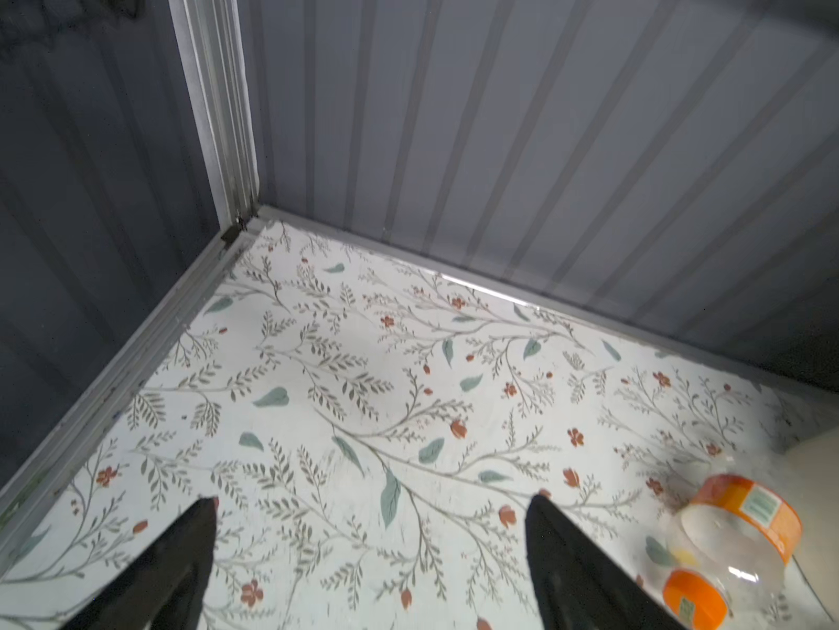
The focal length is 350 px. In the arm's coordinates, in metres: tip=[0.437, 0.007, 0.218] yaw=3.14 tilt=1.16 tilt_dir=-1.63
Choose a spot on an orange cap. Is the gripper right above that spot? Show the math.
Orange cap: at (691, 598)
Going straight down, the gripper lands at: (329, 590)
Gap right in the image ≈ 0.245 m
Gap up in the image ≈ -0.009 m
Image right, in the arm's axes = (cos(yaw), sin(yaw)) = (cos(3.14), sin(3.14)) = (-1.000, 0.002)
Image up, in the arm's axes = (-sin(yaw), cos(yaw)) = (-0.002, -1.000)
Move = gap right × image right + gap up × image up = 0.245 × (-1.000, 0.002) + (-0.009) × (-0.002, -1.000) = (-0.245, 0.009) m
New position = tip + move = (0.437, 0.007) + (-0.245, 0.009) = (0.192, 0.016) m
Distance to move = √((-0.245)² + 0.009²) = 0.245 m
Lined up (within 0.02 m)? 0.245 ≥ 0.02, so no
